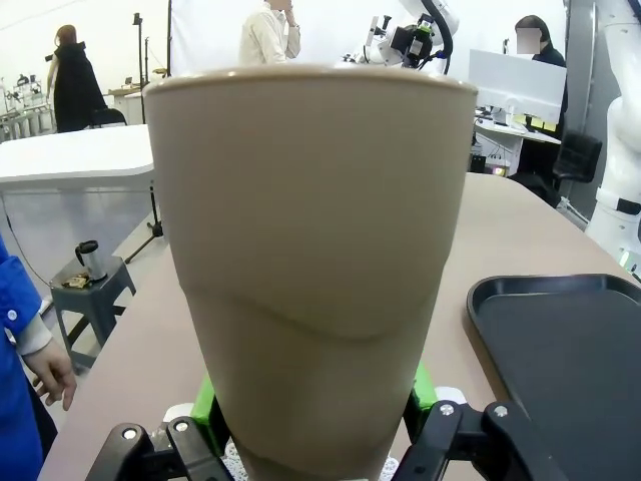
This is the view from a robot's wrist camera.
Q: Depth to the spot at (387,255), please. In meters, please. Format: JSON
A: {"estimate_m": 0.07}
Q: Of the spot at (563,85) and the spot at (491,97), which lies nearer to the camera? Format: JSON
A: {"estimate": "spot at (563,85)"}
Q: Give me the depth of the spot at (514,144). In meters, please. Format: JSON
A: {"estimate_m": 1.98}
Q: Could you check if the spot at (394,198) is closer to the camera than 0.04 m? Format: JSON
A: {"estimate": false}
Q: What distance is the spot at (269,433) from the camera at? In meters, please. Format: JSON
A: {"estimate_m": 0.09}
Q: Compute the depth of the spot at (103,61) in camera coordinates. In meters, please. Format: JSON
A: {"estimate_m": 3.39}
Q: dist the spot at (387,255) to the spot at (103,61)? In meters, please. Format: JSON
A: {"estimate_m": 4.71}
